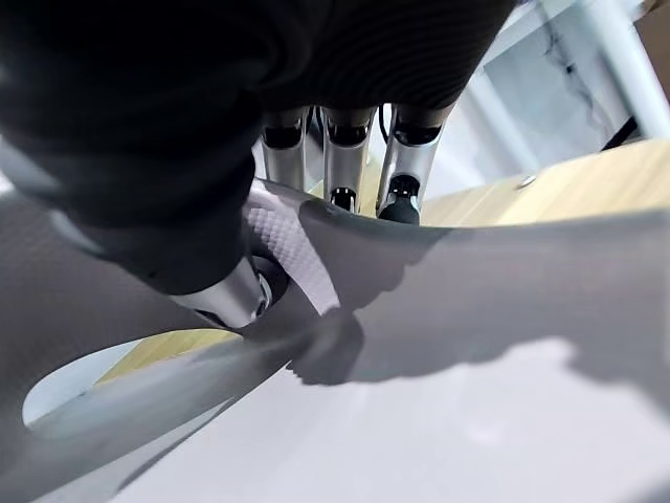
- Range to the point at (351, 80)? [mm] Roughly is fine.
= 69
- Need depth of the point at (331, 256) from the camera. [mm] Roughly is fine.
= 119
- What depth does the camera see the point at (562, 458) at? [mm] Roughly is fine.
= 70
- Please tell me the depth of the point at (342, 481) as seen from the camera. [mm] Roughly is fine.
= 86
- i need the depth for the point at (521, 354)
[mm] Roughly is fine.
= 91
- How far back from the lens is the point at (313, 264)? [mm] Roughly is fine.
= 121
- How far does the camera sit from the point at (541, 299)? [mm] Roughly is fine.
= 102
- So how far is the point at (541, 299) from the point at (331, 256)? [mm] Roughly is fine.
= 68
